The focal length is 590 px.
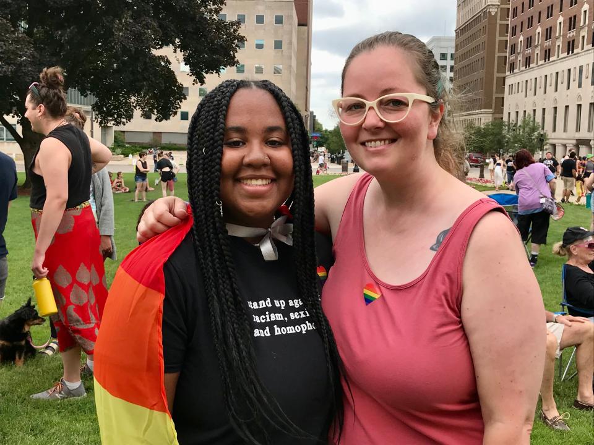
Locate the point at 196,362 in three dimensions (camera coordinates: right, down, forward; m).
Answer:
(-0.30, 0.42, 1.75)

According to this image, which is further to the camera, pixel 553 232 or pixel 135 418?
pixel 553 232

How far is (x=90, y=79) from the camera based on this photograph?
78.8 ft

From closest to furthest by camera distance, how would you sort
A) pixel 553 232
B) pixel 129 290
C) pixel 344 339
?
1. pixel 129 290
2. pixel 344 339
3. pixel 553 232

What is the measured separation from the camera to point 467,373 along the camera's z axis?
5.73ft

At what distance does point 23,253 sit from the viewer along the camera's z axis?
11.1m

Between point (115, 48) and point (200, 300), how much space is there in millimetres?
20652

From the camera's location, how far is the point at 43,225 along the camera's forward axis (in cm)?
432

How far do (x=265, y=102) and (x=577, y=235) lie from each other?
5.42m

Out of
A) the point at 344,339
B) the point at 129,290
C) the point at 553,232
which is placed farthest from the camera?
the point at 553,232

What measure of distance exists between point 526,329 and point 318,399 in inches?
26.7

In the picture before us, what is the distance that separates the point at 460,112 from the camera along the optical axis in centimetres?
229

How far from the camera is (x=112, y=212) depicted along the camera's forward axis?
5.90 meters

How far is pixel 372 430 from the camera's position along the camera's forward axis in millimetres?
1896

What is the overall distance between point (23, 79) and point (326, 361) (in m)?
20.6

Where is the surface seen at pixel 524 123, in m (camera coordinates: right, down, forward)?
(22.45, -9.81, 58.31)

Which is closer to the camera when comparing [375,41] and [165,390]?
[165,390]

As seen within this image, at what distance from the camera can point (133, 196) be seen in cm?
2164

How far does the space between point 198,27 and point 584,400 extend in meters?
21.4

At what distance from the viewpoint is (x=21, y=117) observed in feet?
76.8

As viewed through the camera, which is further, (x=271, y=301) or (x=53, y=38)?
(x=53, y=38)

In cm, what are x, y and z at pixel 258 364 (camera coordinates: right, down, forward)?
(-12, 43, 179)

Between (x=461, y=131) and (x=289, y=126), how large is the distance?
796 mm
